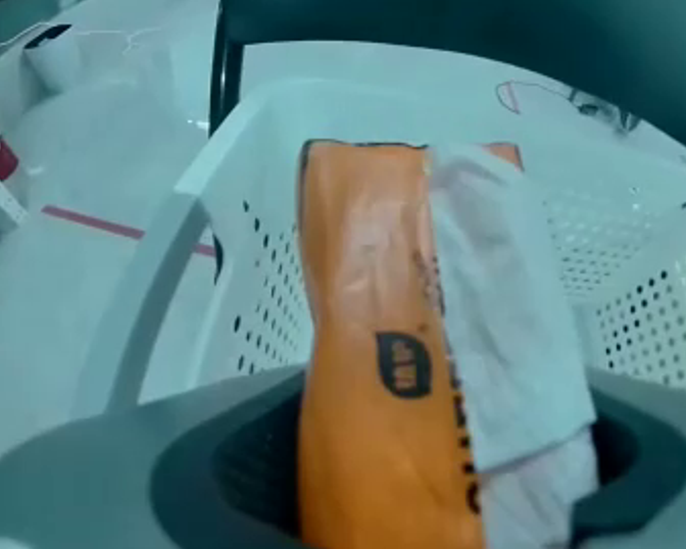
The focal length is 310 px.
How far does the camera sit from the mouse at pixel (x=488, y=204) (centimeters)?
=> I can't answer that: there isn't a mouse in the photo.
Find any basket wall and give the pixel.
=> (x=680, y=282)
If you measured straight from the surface at (x=362, y=68) to the surface at (x=205, y=33) with a ruler, what would you get (centimeters)?
=> Somewhere around 92.5 cm.
